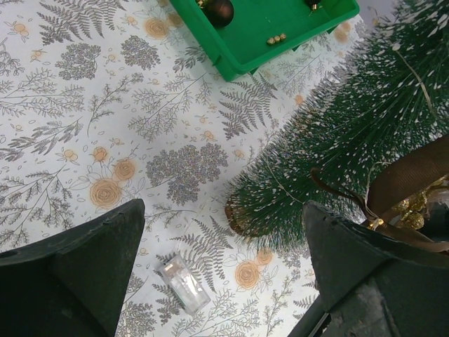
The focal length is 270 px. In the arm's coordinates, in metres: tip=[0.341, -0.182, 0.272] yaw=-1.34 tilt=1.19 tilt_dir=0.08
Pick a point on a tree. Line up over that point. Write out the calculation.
Tree: at (381, 107)
Going straight down, the gripper lands at: (156, 235)
Gap right in the image ≈ 0.073 m
Gap up in the image ≈ 0.052 m
Image right, in the arm's axes = (cos(yaw), sin(yaw)) = (cos(-1.34), sin(-1.34)) = (0.229, -0.973)
Image up, in the arm's axes = (-sin(yaw), cos(yaw)) = (0.973, 0.229)
Move = gap right · image right + gap up · image up = 0.073 · (0.229, -0.973) + 0.052 · (0.973, 0.229) = (0.067, -0.059) m
Target = tip + move = (0.341, -0.182) + (0.067, -0.059) = (0.408, -0.241) m
Length of the move = √(0.067² + (-0.059)²) = 0.089 m
Already lined up (within 0.02 m)? 0.089 ≥ 0.02, so no
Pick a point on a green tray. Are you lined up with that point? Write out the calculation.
Green tray: at (243, 45)
Going straight down, the gripper lands at: (156, 235)
Gap right in the image ≈ 0.129 m
Gap up in the image ≈ 0.354 m
Image right, in the arm's axes = (cos(yaw), sin(yaw)) = (cos(-1.34), sin(-1.34)) = (0.229, -0.973)
Image up, in the arm's axes = (-sin(yaw), cos(yaw)) = (0.973, 0.229)
Move = gap right · image right + gap up · image up = 0.129 · (0.229, -0.973) + 0.354 · (0.973, 0.229) = (0.374, -0.044) m
Target = tip + move = (0.341, -0.182) + (0.374, -0.044) = (0.715, -0.226) m
Length of the move = √(0.374² + (-0.044)²) = 0.377 m
Lined up (within 0.02 m)? 0.377 ≥ 0.02, so no
